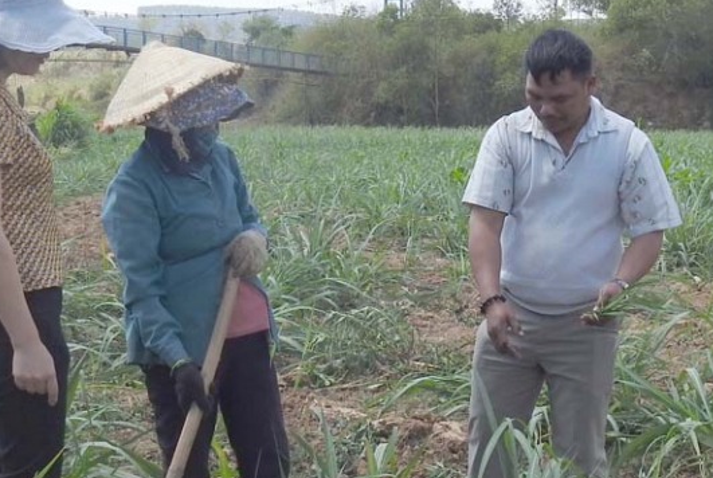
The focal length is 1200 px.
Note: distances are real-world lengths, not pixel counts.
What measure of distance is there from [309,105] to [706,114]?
15.9 metres

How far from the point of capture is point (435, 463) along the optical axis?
4270 mm

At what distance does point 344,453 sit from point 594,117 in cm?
168

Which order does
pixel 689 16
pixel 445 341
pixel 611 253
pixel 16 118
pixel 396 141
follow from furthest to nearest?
pixel 689 16
pixel 396 141
pixel 445 341
pixel 611 253
pixel 16 118

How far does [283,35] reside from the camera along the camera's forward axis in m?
58.7

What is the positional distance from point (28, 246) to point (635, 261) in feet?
5.05

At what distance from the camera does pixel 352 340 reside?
5.51 metres

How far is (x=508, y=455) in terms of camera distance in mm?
3377

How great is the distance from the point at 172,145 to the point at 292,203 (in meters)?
6.83

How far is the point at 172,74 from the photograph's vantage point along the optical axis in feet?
9.81

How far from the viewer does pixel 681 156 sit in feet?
42.4

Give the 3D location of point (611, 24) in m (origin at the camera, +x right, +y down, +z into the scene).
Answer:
(9.72, -8.16, 45.12)

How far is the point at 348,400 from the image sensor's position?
5078 mm

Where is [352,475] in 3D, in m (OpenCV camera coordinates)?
(-0.01, 0.80, 4.09)

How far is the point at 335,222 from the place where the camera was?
8107 millimetres

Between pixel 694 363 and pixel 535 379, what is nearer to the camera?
pixel 535 379

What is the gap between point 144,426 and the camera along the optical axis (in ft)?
14.1

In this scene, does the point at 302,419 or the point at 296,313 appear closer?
the point at 302,419

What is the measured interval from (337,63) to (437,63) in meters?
4.64

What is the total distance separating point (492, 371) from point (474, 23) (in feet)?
162

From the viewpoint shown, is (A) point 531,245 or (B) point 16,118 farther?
(A) point 531,245

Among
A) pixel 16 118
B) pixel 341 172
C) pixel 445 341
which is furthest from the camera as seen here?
pixel 341 172

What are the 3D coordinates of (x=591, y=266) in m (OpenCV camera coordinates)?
(0.63, 0.07, 3.19)
